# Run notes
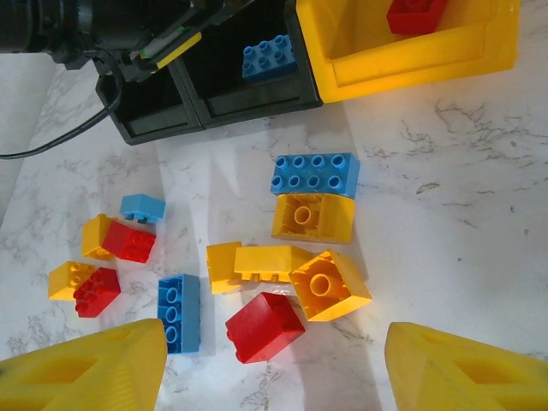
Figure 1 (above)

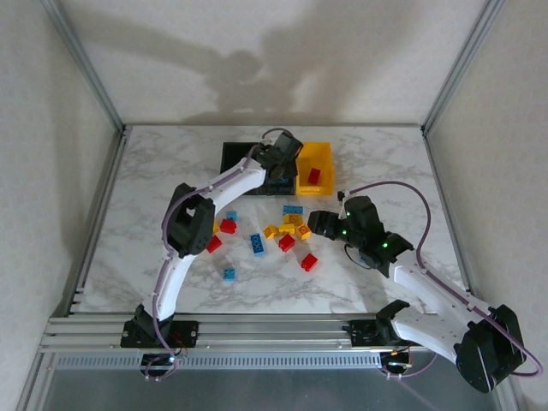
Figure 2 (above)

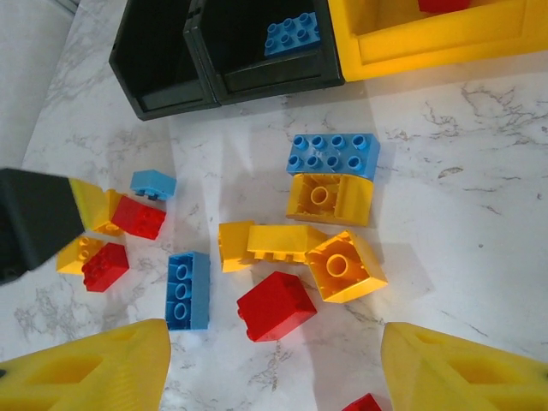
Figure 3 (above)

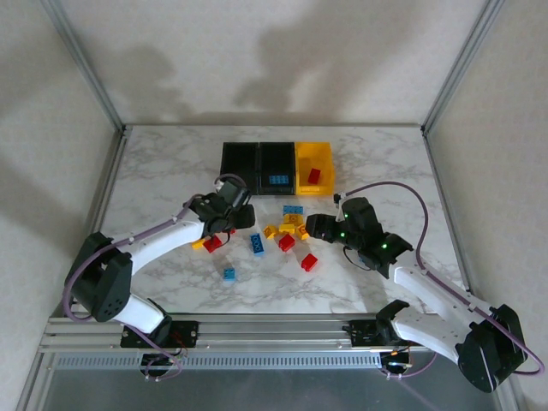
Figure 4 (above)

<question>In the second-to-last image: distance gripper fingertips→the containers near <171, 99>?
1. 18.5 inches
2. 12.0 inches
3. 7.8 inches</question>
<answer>2</answer>
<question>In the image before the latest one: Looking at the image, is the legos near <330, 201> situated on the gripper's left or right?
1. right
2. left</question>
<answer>1</answer>
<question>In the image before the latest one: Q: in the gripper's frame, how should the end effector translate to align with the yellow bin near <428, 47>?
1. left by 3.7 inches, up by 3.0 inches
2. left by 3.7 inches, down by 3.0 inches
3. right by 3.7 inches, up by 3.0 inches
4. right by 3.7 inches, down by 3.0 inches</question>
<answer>3</answer>
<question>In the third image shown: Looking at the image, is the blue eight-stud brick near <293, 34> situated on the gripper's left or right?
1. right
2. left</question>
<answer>1</answer>
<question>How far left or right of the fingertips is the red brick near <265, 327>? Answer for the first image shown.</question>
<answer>Left by 0.3 inches.</answer>
